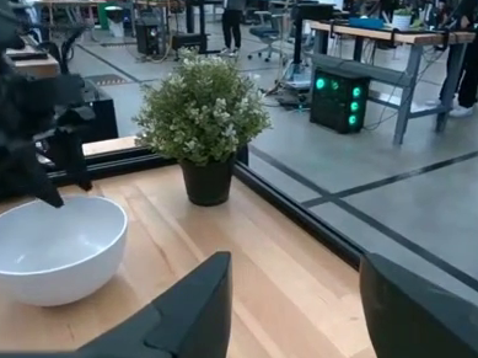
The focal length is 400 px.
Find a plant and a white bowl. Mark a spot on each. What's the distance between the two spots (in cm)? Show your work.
Plant: pixel (200, 117), depth ≈ 51.9 cm
White bowl: pixel (48, 249), depth ≈ 47.8 cm
Gap across the image ≈ 24.5 cm
Depth gap = 51.9 - 47.8 = 4.1 cm
Distance = sqrt(gap across the image^2 + depth gap^2) = sqrt(24.5^2 + 4.1^2) = 24.8 cm
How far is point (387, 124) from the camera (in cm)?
369.8
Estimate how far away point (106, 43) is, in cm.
532.7
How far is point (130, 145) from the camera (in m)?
0.80
